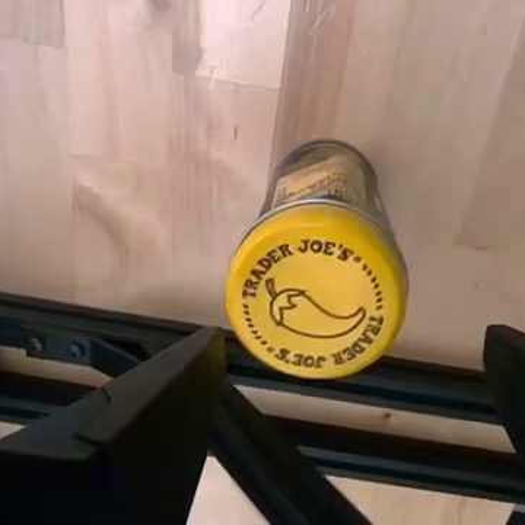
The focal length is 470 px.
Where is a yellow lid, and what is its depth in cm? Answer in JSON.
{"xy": [318, 282], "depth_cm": 12.2}
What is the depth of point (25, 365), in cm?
27.1
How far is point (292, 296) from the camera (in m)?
0.12
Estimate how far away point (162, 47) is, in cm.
19.8
